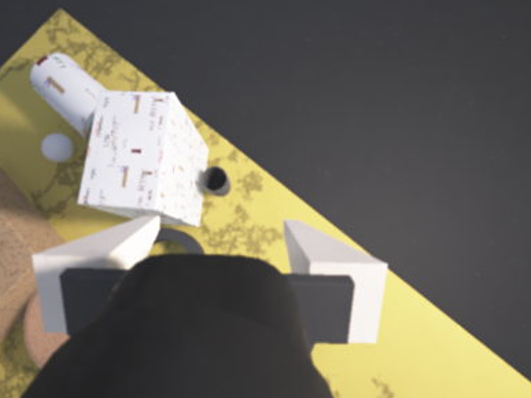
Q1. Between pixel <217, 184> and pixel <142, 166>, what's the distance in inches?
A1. 6.4 in

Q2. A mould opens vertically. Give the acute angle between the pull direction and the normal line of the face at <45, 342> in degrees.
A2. 53 deg

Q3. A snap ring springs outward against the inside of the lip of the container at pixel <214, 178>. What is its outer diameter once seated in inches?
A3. 1.1 in

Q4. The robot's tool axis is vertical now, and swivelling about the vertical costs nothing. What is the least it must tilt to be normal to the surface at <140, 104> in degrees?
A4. 0 deg

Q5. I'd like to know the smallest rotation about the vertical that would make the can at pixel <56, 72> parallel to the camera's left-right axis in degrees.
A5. 41 deg

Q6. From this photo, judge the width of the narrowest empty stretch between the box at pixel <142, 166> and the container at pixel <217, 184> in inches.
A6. 0.3 in

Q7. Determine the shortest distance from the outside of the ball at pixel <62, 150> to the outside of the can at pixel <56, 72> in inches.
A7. 0.8 in

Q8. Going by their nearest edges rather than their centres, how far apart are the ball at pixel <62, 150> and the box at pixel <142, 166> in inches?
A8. 4.5 in

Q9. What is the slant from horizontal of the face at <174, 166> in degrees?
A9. 90 deg

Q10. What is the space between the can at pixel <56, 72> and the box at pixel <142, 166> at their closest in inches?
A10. 2.3 in

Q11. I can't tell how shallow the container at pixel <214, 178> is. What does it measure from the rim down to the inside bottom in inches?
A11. 1.7 in

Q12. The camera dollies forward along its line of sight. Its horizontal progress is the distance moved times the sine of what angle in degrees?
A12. 10 deg

